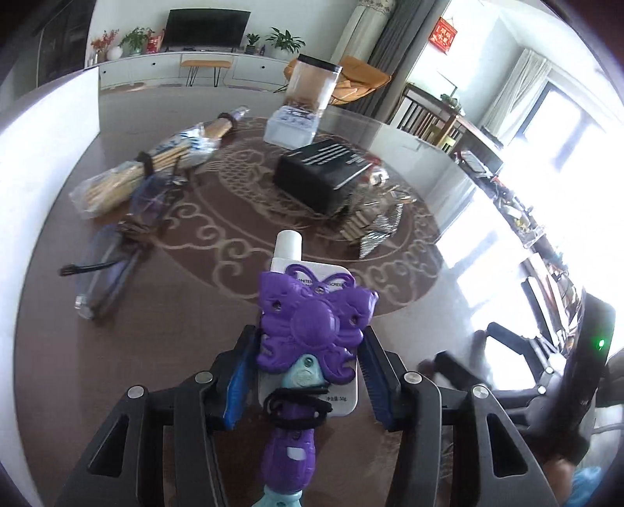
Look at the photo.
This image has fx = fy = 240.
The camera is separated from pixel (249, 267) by 15.9 cm.
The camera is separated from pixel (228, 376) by 7.7 cm.
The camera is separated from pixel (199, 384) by 7.1 cm.
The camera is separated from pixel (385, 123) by 215.2 cm.
